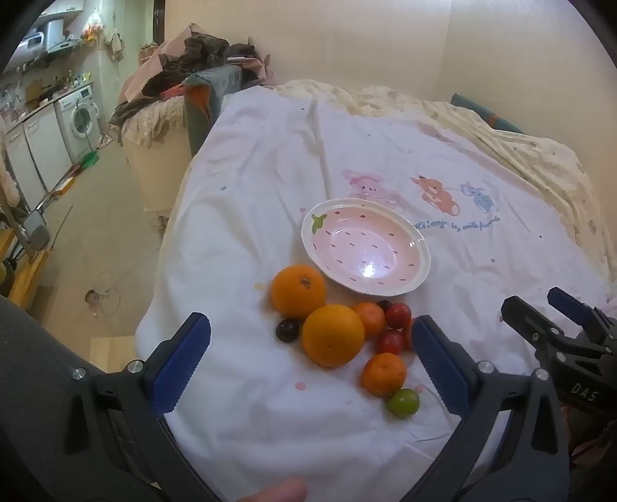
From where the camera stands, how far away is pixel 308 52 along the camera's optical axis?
1.168m

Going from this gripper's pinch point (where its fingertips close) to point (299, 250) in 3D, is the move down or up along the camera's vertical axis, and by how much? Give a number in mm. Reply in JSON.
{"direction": "up", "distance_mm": 32}

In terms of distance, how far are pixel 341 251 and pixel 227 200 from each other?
0.619 feet

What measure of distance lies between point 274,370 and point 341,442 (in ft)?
0.312

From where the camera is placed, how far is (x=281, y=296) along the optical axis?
0.794 feet

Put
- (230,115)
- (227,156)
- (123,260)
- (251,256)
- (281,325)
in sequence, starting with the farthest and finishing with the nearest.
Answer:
(123,260) > (230,115) > (227,156) > (251,256) > (281,325)

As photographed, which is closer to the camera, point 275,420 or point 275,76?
point 275,420

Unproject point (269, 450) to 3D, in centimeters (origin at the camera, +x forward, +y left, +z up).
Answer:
(14.6, 3.5, -17.2)

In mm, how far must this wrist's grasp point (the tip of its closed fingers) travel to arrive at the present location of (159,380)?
88

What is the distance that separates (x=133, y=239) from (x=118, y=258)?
0.414 ft

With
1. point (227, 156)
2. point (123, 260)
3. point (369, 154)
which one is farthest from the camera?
point (123, 260)

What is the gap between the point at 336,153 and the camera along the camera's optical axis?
54.8 centimetres

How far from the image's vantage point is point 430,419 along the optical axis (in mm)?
174

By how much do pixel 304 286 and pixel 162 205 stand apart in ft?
3.009

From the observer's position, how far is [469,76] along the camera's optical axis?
109.6 centimetres

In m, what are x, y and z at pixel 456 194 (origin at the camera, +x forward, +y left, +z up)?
(0.497, -0.360, 0.133)

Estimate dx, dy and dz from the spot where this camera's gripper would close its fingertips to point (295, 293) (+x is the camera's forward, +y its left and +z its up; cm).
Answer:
(10.8, 1.5, -1.1)

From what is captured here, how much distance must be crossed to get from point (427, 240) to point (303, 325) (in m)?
0.275

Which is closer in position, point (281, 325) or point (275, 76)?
point (281, 325)

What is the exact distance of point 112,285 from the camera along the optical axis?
2.449 ft

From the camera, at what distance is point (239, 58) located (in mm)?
739

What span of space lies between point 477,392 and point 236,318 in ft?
0.737

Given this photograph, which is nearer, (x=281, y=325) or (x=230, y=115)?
(x=281, y=325)

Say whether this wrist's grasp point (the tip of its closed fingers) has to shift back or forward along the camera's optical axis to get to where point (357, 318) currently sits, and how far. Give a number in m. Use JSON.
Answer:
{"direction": "forward", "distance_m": 0.091}

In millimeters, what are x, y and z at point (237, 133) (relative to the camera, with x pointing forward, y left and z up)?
(483, 166, 263)

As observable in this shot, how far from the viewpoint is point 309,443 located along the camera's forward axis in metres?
0.155

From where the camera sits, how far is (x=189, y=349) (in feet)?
0.273
